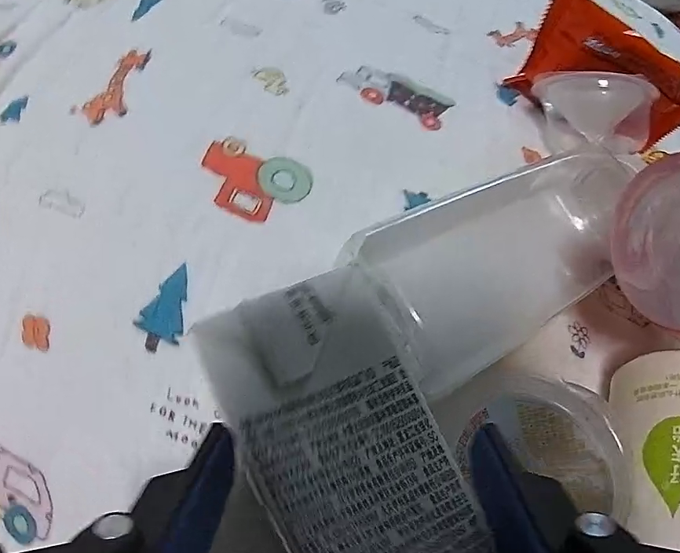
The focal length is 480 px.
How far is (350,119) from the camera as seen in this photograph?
0.212m

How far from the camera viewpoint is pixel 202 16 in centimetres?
22.5

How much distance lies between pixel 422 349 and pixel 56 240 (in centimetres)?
13.8

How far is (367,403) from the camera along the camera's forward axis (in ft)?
0.321

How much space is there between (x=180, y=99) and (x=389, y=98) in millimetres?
98

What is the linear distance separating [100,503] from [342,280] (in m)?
0.106

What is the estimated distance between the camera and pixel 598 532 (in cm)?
6.7

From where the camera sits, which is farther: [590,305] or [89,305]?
[590,305]

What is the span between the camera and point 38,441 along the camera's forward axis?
13.1cm

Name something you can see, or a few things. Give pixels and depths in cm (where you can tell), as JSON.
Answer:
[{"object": "orange wrapper", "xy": [601, 66], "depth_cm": 19.7}, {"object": "grey printed carton", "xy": [374, 521], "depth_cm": 8.7}, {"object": "clear plastic cup", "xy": [484, 279]}, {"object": "white paper cup", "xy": [676, 444], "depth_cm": 12.2}]

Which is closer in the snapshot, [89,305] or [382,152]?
[89,305]

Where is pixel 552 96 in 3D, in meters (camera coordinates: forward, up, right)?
(0.219, 0.094, 0.107)

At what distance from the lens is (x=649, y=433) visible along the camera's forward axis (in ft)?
0.430

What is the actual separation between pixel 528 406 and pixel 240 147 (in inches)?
5.78

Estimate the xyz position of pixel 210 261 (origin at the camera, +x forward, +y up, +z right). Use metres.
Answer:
(0.170, 0.006, -0.047)

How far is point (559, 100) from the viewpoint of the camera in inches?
8.59

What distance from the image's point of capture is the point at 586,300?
7.91 inches

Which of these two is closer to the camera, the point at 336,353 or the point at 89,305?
the point at 336,353
